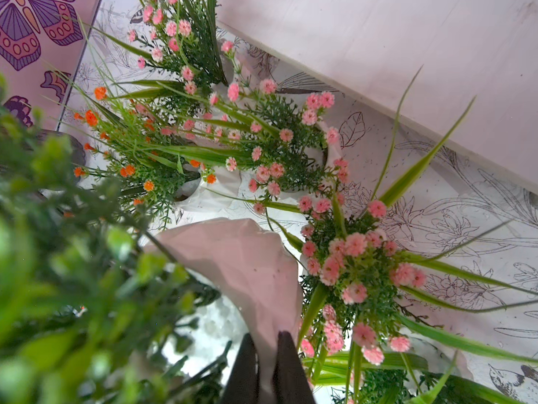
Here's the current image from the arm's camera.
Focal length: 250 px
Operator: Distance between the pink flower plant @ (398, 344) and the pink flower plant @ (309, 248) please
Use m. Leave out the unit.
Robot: 0.069
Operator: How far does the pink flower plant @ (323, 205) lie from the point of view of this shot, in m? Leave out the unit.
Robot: 0.157
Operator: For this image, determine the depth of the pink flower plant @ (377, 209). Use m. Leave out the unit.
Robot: 0.138
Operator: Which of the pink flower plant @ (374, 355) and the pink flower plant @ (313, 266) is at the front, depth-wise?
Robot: pink flower plant @ (374, 355)
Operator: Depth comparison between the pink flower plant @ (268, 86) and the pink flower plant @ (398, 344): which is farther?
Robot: pink flower plant @ (268, 86)
